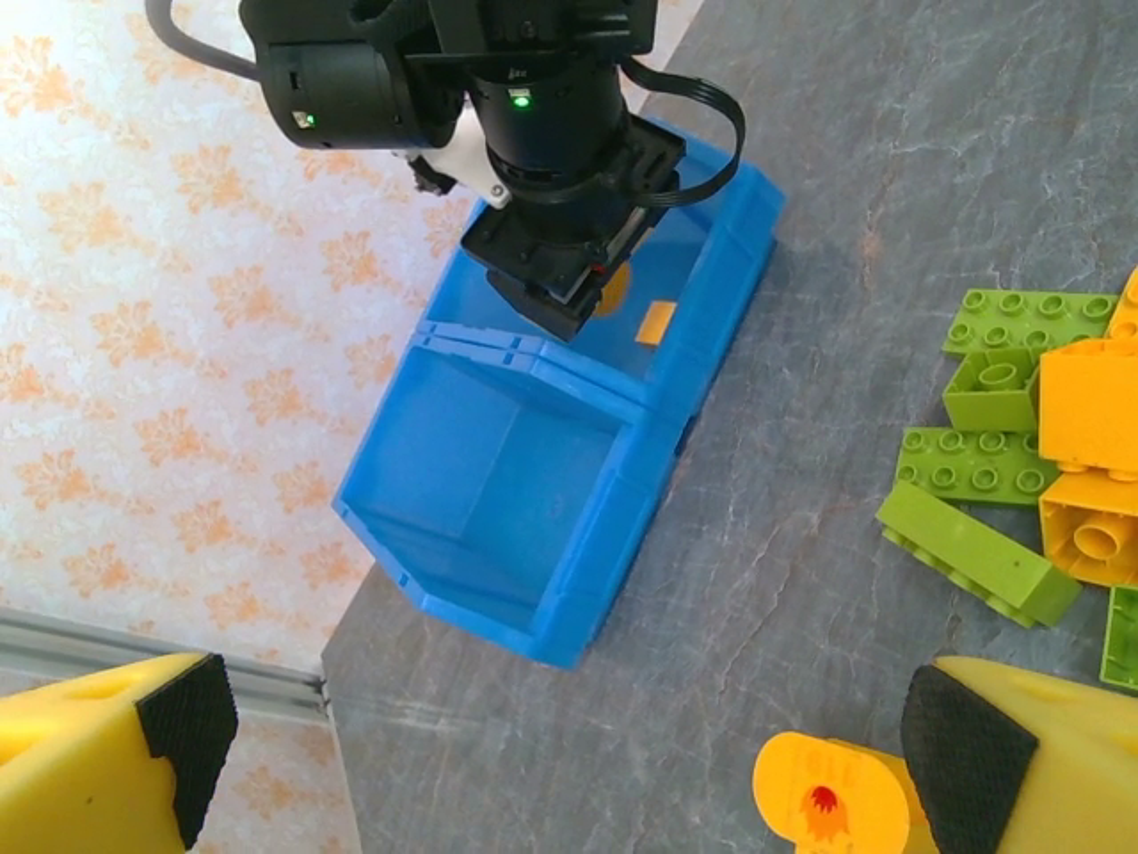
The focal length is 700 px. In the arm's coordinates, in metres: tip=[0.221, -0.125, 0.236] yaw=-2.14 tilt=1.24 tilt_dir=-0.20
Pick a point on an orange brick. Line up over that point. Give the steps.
Orange brick: pixel (1094, 463)
Spot straight below the gripper: (1112, 829)
Gap right in the picture ≈ 0.045 m, ignoring height (the point only appears left of the landing spot because of the viewpoint)
Gap up in the picture ≈ 0.102 m
Picture right, in the arm's axes = (cos(yaw), sin(yaw)) = (cos(-2.14), sin(-2.14)) = (-0.539, -0.842)
Picture up, in the arm's axes = (-sin(yaw), cos(yaw)) = (0.842, -0.539)
Move = gap right × picture right + gap up × picture up = 0.045 × (-0.539, -0.842) + 0.102 × (0.842, -0.539) = (0.062, -0.093) m
Target = tip + move = (0.221, -0.125) + (0.062, -0.093) = (0.283, -0.218) m
Distance to move = √(0.062² + (-0.093)²) = 0.112 m
Already lined up (within 0.02 m)? 0.112 ≥ 0.02, so no
